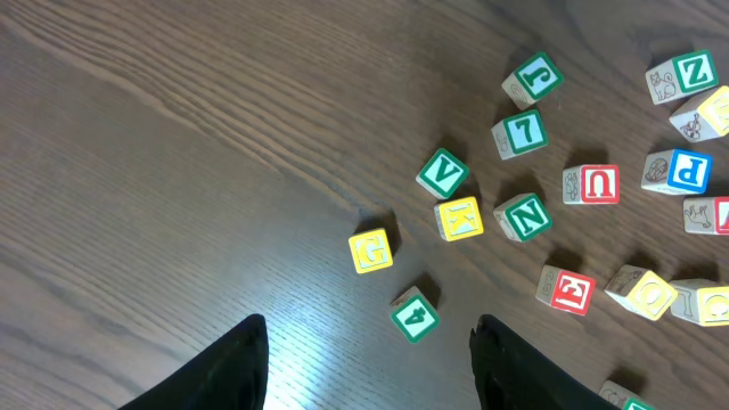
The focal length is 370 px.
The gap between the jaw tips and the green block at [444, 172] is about 8.5 in.
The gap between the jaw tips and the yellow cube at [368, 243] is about 7.9 in.
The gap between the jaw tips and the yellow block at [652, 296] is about 11.7 in.
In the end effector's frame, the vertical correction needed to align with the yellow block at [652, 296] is 4.6 in down.
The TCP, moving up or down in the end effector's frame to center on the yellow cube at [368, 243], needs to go 3.3 in down.
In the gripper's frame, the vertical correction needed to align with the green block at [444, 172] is 1.3 in down.
